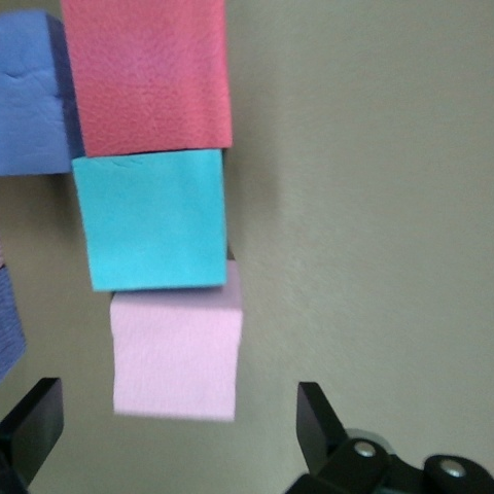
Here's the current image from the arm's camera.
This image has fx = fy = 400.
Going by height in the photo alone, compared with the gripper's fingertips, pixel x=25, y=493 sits lower.
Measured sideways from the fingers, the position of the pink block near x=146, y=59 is 0.011 m to the left.
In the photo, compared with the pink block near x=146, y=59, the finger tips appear lower.
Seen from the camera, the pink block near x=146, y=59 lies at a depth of 0.146 m.
